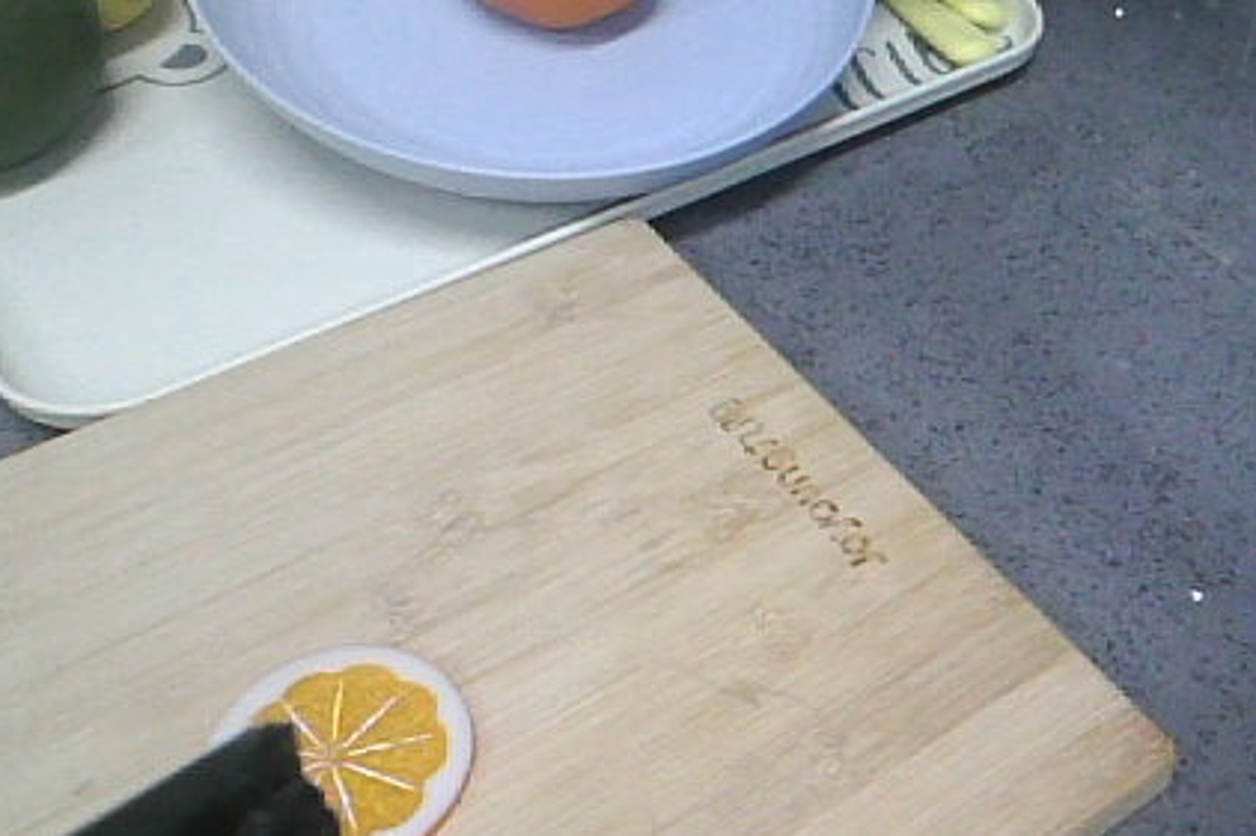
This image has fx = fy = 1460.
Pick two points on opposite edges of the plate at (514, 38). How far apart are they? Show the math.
True span ≈ 21.3 cm
Opposite edges: (212, 38), (858, 38)
Apparent span = 858 − 212 = 646 px
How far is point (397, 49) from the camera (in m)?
0.527
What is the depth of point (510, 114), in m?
0.505
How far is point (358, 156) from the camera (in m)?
0.451
